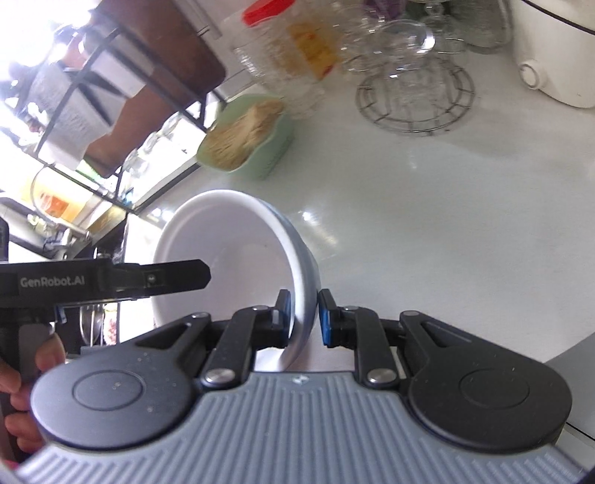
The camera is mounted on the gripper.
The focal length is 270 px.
the point at column 189, row 227-the point at column 84, row 174 closer to camera - The point at column 189, row 227.
the point at column 232, row 110-the point at column 498, row 130 closer to camera - The point at column 498, row 130.
the point at column 523, row 170-the point at column 489, row 114 closer to camera - The point at column 523, row 170.
measured depth of the point at column 522, row 302 - 7 inches.
